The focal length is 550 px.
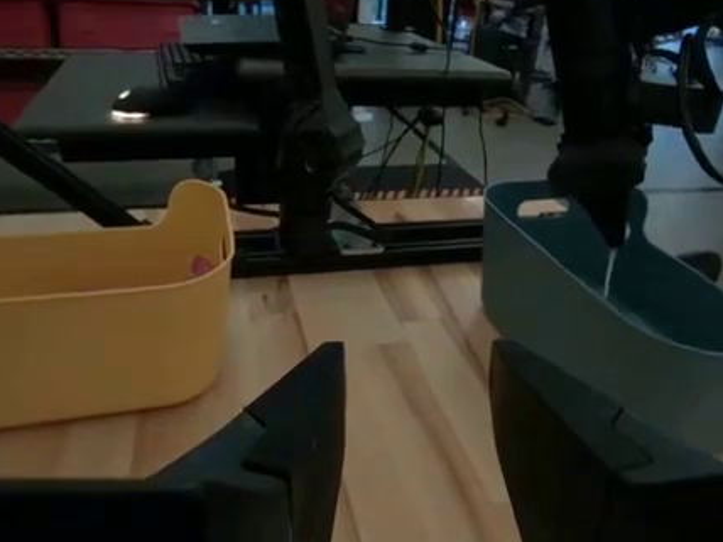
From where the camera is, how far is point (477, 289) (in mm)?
595

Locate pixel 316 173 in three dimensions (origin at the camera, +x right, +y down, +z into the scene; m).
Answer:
(-0.044, -0.096, 0.538)

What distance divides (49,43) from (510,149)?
108.86 inches

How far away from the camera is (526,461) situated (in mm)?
84

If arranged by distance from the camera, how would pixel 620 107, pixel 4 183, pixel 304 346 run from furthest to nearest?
pixel 4 183, pixel 304 346, pixel 620 107

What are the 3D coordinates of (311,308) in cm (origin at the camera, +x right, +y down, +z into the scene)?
(-4.9, 3.7, 54.3)

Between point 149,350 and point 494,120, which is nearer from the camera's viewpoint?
point 149,350

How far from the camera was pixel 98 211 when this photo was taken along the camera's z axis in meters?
0.510

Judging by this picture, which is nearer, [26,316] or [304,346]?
[26,316]

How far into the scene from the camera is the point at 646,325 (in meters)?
0.551

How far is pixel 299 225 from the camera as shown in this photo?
57.9 centimetres

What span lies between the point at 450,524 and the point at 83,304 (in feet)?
0.873

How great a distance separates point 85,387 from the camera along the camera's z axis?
0.372m

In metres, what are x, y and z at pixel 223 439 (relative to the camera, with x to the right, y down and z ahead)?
(-0.017, 0.021, 0.067)

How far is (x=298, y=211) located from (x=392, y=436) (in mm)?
262

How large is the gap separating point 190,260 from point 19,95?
2.215m

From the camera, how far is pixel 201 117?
2.751 feet

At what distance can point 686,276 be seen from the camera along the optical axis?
0.514 metres

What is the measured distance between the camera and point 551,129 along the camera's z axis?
4.229 meters

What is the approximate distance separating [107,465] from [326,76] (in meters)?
0.379

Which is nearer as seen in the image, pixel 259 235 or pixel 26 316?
pixel 26 316

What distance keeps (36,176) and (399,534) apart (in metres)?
0.420

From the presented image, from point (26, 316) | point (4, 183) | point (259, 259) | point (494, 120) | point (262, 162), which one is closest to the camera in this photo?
point (26, 316)
